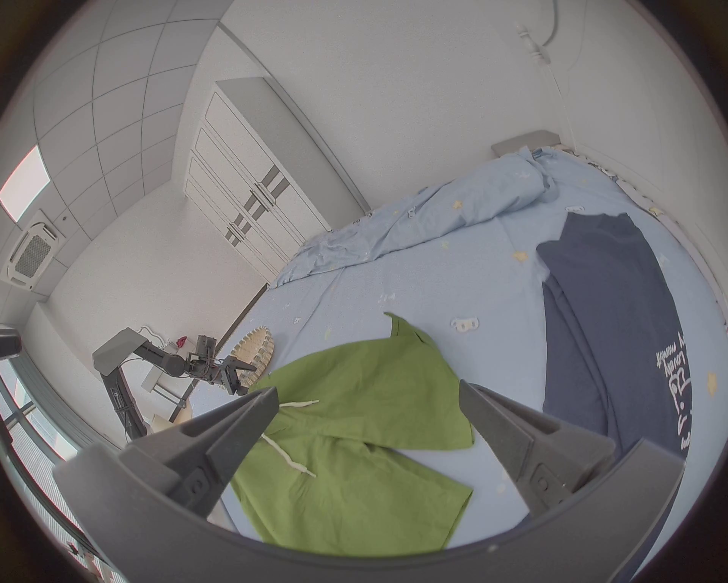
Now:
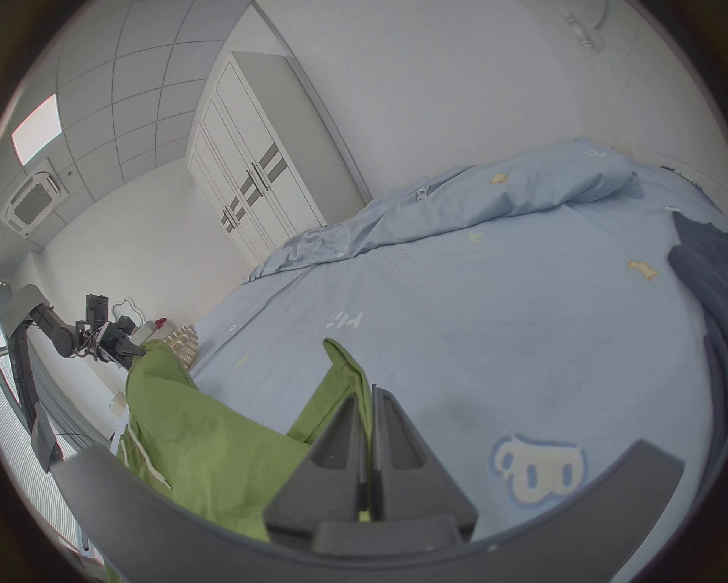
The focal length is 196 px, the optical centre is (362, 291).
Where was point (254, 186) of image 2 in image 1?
[258, 202]
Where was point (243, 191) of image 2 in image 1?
[247, 208]
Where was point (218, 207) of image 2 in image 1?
[221, 224]
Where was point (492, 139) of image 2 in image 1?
[461, 137]
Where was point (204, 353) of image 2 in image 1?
[284, 343]
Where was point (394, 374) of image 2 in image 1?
[416, 310]
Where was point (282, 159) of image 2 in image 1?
[284, 178]
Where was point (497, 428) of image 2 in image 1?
[451, 316]
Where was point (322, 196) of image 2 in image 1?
[324, 205]
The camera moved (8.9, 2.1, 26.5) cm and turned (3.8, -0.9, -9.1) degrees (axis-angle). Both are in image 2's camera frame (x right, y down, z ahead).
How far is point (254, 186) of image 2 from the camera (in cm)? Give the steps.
Same point in image 1: (258, 202)
Lens distortion: too large to triangulate
Estimated depth ~ 129.4 cm
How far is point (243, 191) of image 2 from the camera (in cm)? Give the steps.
Same point in image 1: (247, 208)
Lens distortion: too large to triangulate
Estimated depth ~ 139.6 cm
